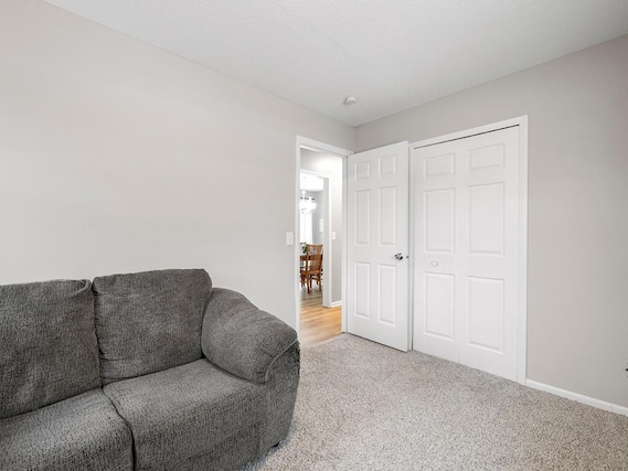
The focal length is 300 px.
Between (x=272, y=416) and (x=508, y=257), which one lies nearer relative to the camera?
(x=272, y=416)

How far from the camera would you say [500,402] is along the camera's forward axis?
208cm

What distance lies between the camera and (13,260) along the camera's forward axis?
1.66 m

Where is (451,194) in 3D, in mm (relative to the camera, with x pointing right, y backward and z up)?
(1255, -2749, 371)

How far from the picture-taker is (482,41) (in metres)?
2.00

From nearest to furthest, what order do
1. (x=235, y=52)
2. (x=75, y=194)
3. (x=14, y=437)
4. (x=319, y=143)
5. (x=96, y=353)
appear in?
(x=14, y=437)
(x=96, y=353)
(x=75, y=194)
(x=235, y=52)
(x=319, y=143)

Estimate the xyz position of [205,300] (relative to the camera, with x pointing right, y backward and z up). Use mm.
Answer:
(-694, -1966, -419)

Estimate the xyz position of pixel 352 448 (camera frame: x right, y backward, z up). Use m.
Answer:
(0.21, -1.61, -1.13)

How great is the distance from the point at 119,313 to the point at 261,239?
4.14 ft

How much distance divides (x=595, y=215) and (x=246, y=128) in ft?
8.76

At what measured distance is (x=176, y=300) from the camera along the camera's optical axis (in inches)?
72.3

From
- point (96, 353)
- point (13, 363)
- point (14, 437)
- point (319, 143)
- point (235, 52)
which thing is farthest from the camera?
point (319, 143)

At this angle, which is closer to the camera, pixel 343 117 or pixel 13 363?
pixel 13 363

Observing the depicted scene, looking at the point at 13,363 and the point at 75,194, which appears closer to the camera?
the point at 13,363

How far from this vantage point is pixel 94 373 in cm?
149

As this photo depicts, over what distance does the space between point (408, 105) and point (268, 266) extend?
2088mm

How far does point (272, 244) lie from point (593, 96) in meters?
2.61

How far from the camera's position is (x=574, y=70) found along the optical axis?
2.12 metres

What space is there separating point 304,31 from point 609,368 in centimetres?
297

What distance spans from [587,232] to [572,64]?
1.19m

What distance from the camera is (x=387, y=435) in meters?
1.72

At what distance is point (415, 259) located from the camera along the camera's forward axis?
3.05 m

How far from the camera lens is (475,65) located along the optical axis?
7.51 ft
